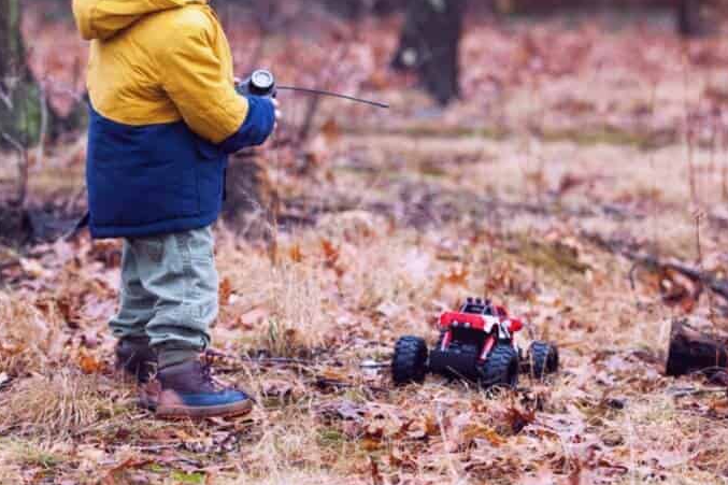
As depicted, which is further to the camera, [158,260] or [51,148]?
[51,148]

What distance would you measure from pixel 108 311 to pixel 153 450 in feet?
5.43

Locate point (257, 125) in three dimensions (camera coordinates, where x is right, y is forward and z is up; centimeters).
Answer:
(-36, 464, 39)

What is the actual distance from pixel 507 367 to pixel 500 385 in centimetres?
7

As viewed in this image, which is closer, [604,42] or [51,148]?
[51,148]

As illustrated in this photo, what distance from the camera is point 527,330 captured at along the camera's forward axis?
5.93m

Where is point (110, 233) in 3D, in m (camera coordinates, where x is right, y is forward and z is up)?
(-0.86, 4.70, 0.03)

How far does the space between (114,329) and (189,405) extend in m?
0.51

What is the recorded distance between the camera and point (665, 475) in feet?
14.1

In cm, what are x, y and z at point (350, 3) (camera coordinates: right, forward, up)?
(-19, 1861, 321)

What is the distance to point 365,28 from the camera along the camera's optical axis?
1816 cm

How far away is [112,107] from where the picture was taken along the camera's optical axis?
4606 millimetres

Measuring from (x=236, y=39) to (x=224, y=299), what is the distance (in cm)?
698

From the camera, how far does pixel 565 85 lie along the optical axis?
13901mm

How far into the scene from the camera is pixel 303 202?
25.2 feet

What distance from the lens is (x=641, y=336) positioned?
597 cm

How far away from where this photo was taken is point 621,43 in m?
18.4

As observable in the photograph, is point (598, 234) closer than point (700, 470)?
No

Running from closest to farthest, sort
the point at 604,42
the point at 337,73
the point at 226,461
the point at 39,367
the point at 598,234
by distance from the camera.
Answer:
the point at 226,461
the point at 39,367
the point at 598,234
the point at 337,73
the point at 604,42

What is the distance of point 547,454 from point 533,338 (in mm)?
1490

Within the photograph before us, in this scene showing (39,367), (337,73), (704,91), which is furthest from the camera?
(704,91)

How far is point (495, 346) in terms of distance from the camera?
202 inches

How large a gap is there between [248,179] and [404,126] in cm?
453
